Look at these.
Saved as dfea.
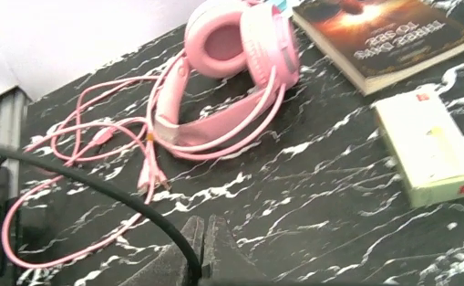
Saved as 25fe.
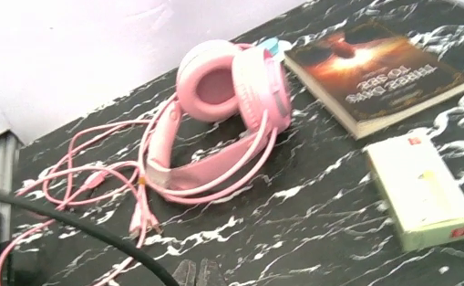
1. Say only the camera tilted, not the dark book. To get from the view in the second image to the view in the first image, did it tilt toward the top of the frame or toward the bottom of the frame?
toward the bottom of the frame
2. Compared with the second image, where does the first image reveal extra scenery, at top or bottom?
bottom
